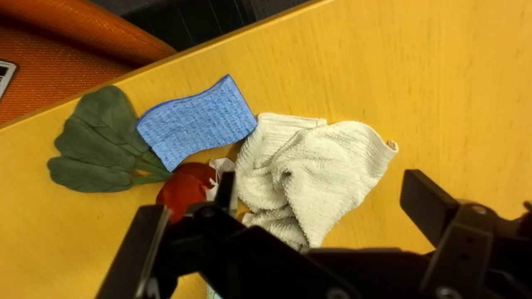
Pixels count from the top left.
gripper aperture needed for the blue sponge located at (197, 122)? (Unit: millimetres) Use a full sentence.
The blue sponge located at (197, 122) has a width of 57 mm.
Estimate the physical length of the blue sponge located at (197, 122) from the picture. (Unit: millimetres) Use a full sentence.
The maximum extent of the blue sponge located at (197, 122) is roughly 108 mm.
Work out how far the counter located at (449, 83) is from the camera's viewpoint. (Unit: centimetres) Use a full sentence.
The estimated depth of the counter located at (449, 83) from the camera is 36.9 cm.
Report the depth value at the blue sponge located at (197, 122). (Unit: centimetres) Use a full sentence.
The blue sponge located at (197, 122) lies at roughly 31.2 cm from the camera.
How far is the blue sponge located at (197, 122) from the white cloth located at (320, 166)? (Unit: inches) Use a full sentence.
The distance separating the blue sponge located at (197, 122) and the white cloth located at (320, 166) is roughly 5.7 in.
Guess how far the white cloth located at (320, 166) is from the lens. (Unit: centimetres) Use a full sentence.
Along the camera's viewing axis, the white cloth located at (320, 166) is 34.9 cm out.
